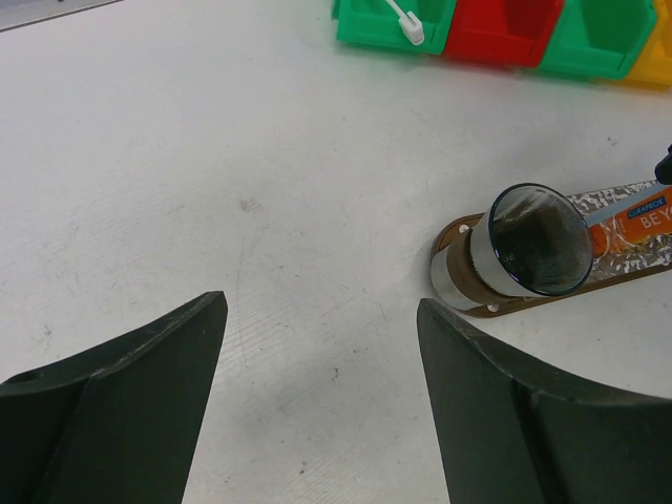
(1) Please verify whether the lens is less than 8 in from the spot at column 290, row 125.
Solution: No.
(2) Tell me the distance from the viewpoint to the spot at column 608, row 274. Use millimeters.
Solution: 338 mm.
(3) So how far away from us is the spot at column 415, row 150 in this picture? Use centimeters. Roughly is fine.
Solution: 44 cm, roughly.
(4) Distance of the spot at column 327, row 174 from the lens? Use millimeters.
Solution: 415 mm from the camera.
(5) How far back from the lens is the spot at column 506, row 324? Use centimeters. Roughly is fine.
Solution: Somewhere near 41 cm.
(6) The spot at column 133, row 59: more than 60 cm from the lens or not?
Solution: No.
